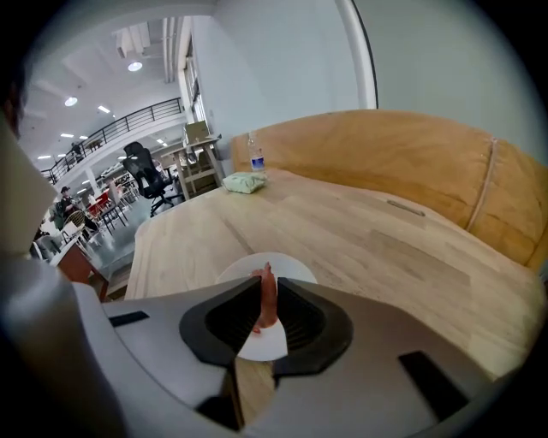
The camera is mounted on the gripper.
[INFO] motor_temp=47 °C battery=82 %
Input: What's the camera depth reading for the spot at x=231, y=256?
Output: 24.8 cm, roughly.
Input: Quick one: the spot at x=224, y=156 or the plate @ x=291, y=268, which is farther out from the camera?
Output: The spot at x=224, y=156, by depth.
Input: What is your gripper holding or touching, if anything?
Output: A small reddish-brown object
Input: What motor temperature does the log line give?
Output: 47 °C
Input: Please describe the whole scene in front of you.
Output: A gripper with black fingertips reaches over a light wooden table, with a reddish-brown object between its jaws above a round white plate. Further back on the table are a clear bottle and a pale green packet, with a tan padded surface along the far side. To the left is a large open room with chairs, ceiling lights and a railed upper level.
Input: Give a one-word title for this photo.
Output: Gripping
